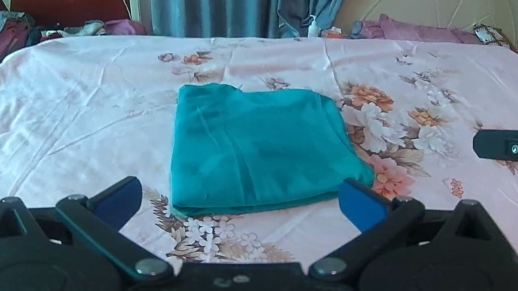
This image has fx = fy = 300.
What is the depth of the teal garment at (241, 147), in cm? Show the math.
Actual size ≈ 25.0 cm
Edge pixels: (172, 151), (350, 143)
Size in the image = sqrt((350 - 172)^2 + (151 - 143)^2) = 178 px
Distance = focal length * actual size / size in the image = 300 * 25.0 / 178 = 42.1 cm
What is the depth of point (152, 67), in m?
0.630
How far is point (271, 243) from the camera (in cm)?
30.5
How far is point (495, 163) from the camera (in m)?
0.389
